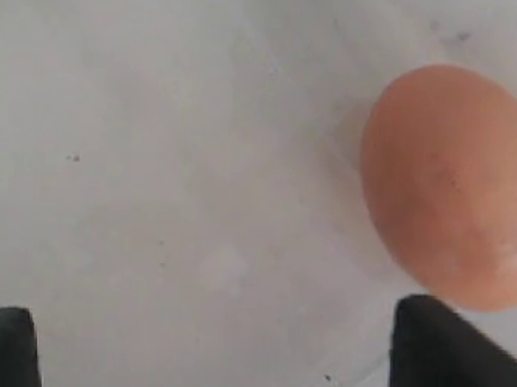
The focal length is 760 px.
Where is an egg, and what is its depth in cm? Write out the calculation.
Location: (465, 184)
Opposite edges: (422, 69), (505, 308)
Size in pixels = √((505 - 422)² + (308 - 69)²) = 253 px
True size ≈ 5.7 cm
Depth = focal length × true size / size in pixels = 760 × 5.7 / 253 = 17.1 cm
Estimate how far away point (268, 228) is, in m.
0.213
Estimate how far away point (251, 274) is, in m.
0.212
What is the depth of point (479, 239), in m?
0.164
